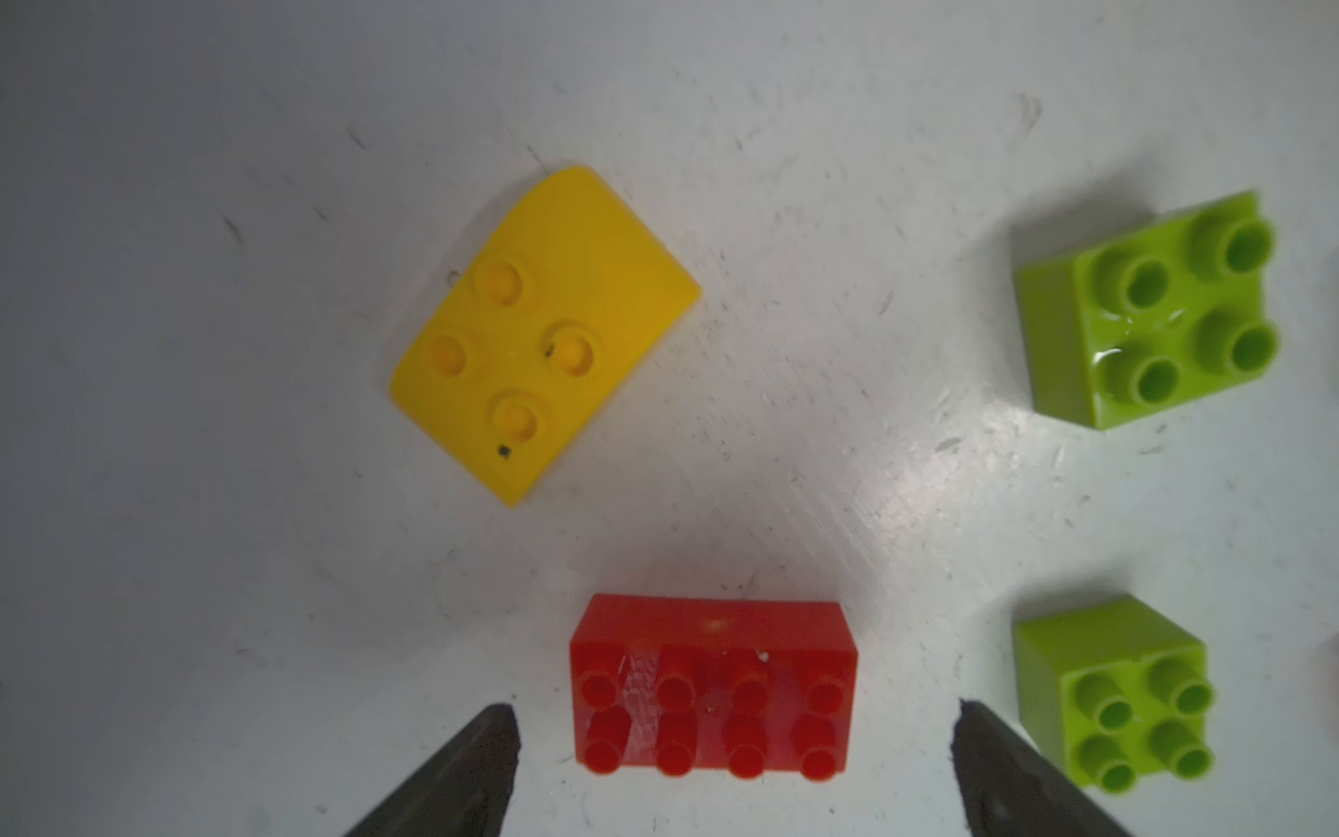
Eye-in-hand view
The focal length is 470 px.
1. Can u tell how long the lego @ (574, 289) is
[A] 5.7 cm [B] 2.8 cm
[A]
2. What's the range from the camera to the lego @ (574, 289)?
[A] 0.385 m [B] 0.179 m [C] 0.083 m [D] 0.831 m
[C]
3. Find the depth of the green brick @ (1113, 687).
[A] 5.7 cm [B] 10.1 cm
[B]
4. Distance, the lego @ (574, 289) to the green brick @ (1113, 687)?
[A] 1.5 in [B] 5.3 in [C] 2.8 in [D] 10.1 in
[B]
